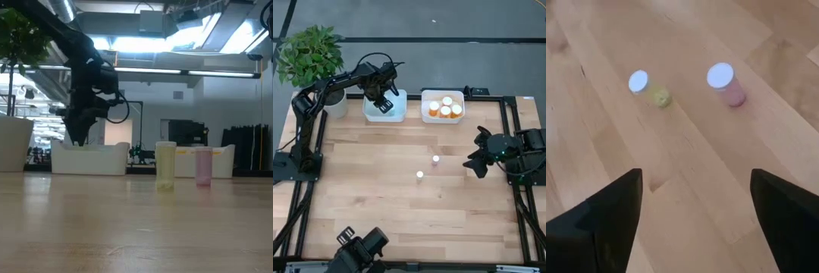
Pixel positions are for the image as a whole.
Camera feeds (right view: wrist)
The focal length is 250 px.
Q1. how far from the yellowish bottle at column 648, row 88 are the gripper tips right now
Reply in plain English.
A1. The gap between the jaw tips and the yellowish bottle at column 648, row 88 is about 190 millimetres.

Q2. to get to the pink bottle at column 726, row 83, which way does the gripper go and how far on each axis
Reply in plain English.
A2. Relative to the jaws and in their own frame, the pink bottle at column 726, row 83 is 38 millimetres right, 21 millimetres up and 135 millimetres forward.

